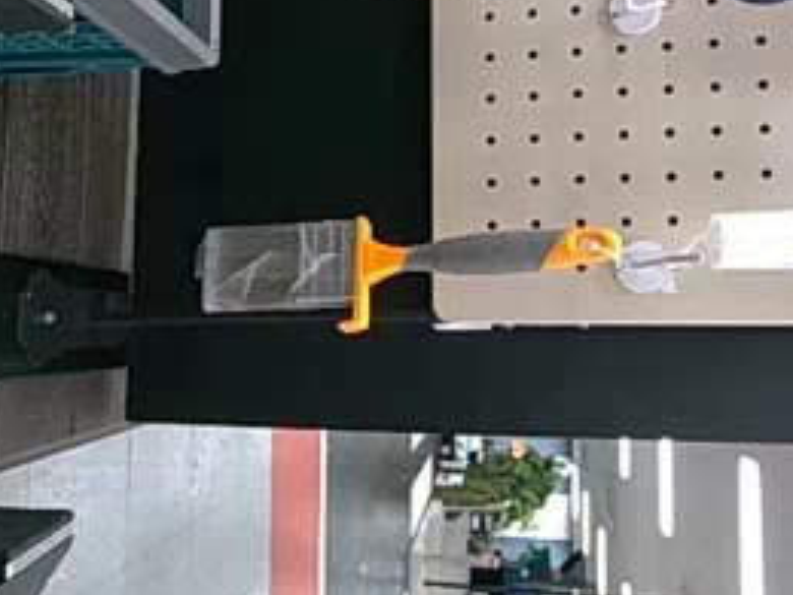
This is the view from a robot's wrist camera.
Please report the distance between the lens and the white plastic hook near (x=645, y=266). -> 0.392 metres
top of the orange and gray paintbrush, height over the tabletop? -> 0.365 metres
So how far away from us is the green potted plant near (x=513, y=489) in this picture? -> 3.211 metres
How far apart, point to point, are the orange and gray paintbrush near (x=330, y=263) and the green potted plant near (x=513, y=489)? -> 3.102 metres
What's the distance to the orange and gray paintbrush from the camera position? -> 0.376 metres
